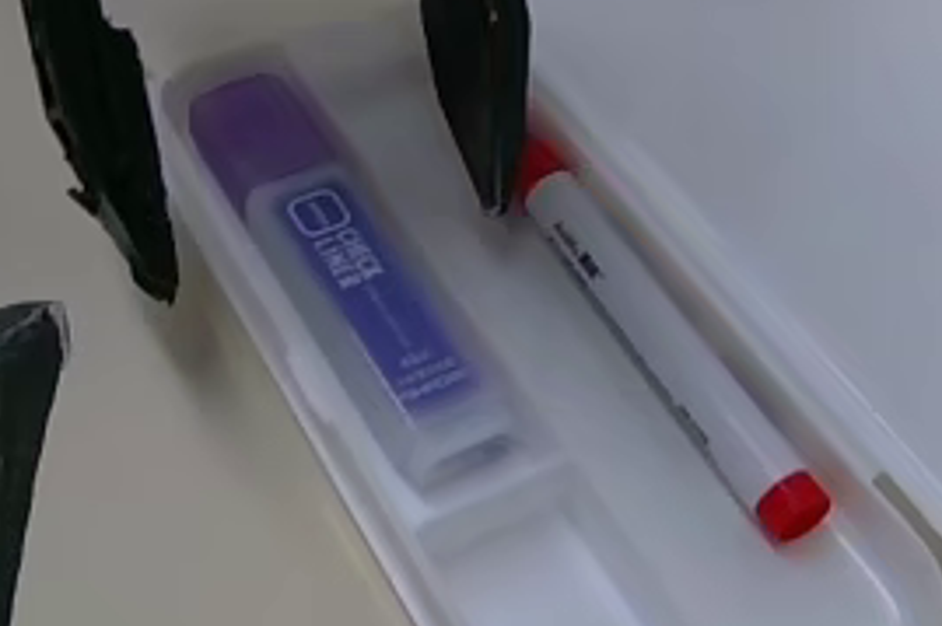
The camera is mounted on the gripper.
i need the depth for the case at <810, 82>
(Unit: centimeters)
29.8 centimeters
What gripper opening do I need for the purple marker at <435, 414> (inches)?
0.9 inches
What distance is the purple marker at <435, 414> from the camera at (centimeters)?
27.3 centimeters
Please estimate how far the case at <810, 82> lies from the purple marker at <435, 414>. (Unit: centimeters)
10.9 centimeters
